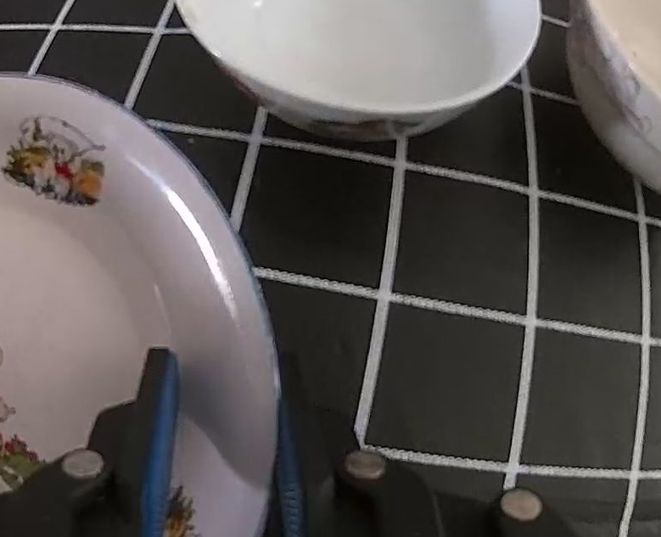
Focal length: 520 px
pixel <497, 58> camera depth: 134 mm.
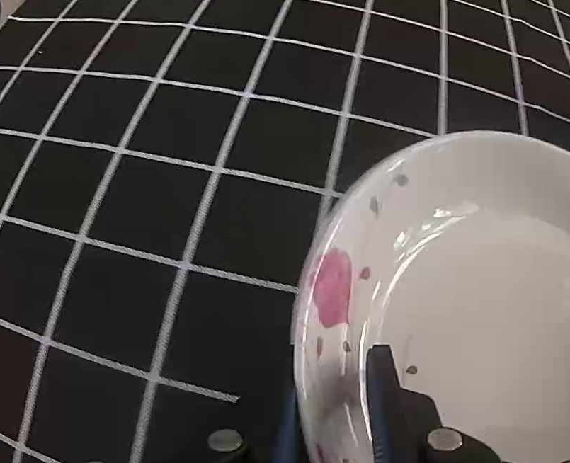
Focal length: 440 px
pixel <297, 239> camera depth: 174 mm.
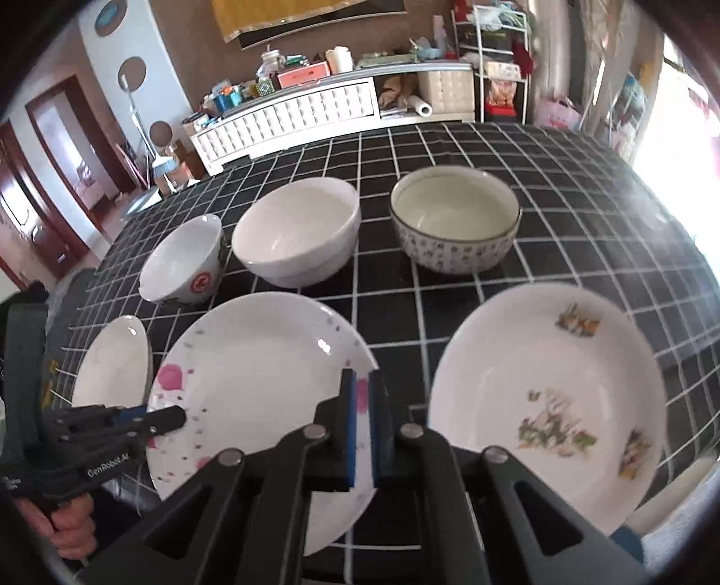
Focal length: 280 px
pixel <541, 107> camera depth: 994 mm.
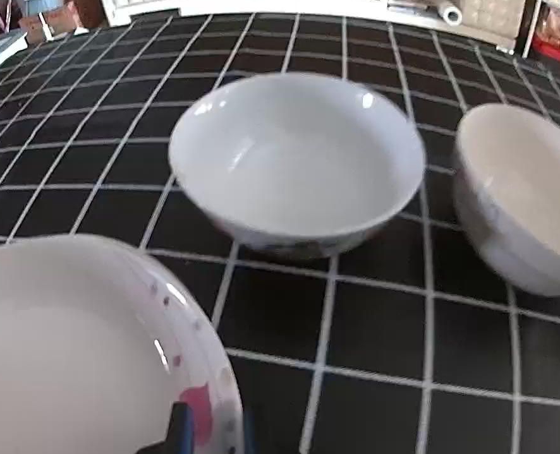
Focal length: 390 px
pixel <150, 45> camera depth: 357 mm.
